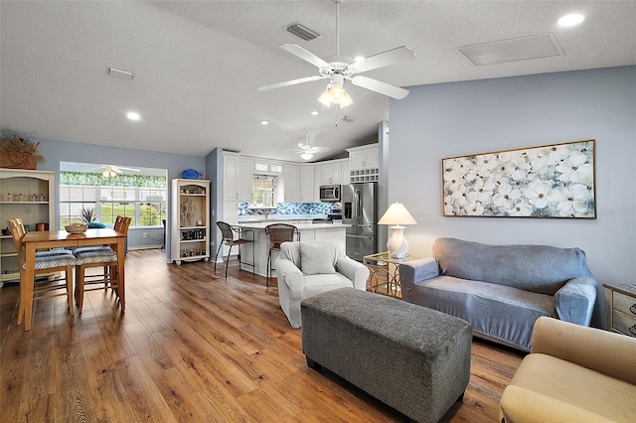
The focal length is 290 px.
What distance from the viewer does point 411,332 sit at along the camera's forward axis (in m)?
1.66

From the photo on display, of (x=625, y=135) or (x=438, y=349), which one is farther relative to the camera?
(x=625, y=135)

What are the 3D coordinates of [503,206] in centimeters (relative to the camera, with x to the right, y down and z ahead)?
(205, -6, 321)

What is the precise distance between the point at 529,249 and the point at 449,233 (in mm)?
872

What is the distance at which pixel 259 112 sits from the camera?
16.0 ft

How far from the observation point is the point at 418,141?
3855mm

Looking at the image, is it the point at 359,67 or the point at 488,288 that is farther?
the point at 488,288

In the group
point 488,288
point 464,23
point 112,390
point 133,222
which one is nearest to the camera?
point 112,390

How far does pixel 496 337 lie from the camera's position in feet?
8.04

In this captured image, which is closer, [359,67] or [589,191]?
[359,67]

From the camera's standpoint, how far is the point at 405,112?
394cm

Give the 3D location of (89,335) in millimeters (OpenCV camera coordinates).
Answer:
(-2132, 1157, 2715)

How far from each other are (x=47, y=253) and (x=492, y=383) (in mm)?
4700

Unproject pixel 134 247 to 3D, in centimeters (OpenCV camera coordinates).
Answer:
(-507, 100, 802)

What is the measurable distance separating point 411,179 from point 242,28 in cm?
265

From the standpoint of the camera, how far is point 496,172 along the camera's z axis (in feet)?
10.6

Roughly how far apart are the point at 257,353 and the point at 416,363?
4.56ft

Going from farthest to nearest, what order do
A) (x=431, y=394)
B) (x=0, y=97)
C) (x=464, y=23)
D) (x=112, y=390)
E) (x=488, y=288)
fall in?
1. (x=0, y=97)
2. (x=488, y=288)
3. (x=464, y=23)
4. (x=112, y=390)
5. (x=431, y=394)

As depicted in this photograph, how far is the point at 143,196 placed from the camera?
837cm

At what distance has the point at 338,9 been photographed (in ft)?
7.29

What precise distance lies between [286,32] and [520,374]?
9.84ft

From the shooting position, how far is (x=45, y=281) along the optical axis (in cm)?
438

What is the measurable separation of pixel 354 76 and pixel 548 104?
2.17 m
